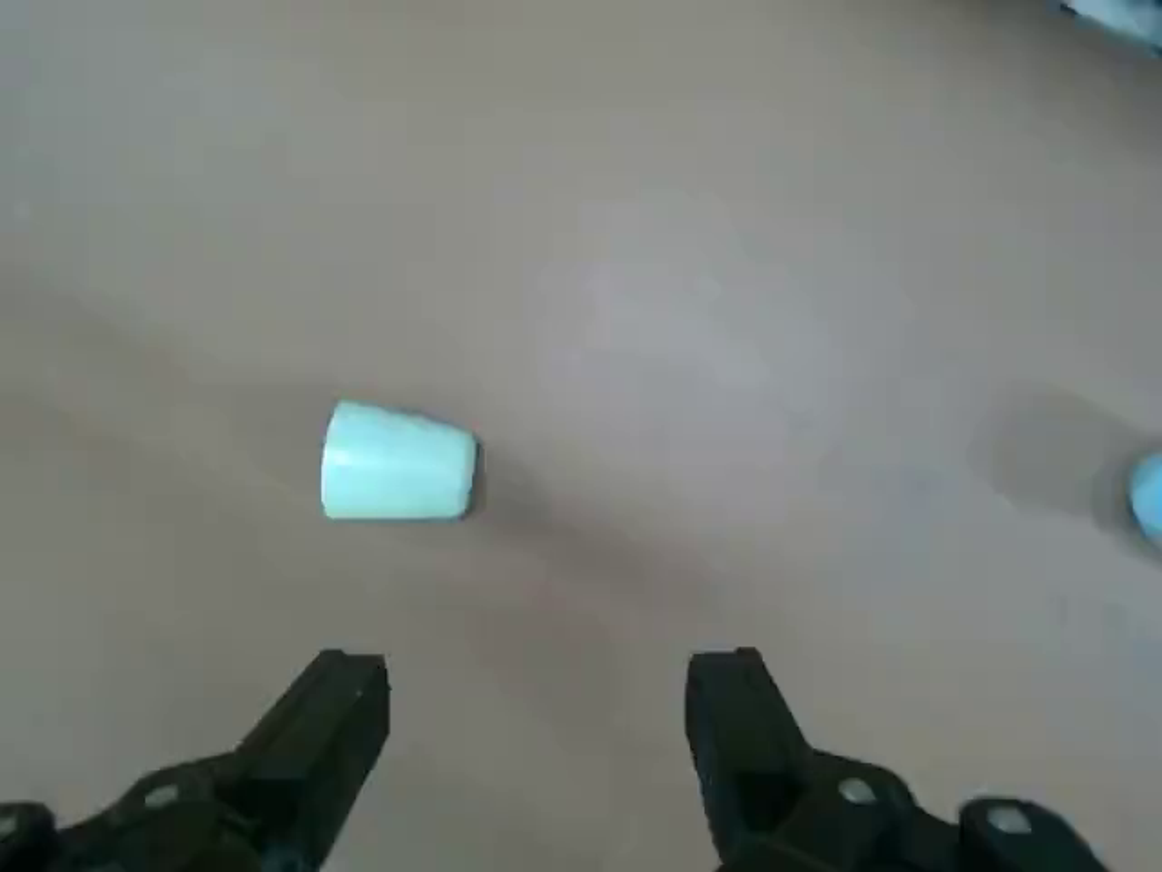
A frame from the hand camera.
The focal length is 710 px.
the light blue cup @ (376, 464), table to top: 2.7 in.
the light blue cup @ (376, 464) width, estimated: 3.6 in.
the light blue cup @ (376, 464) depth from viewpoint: 16.7 in.
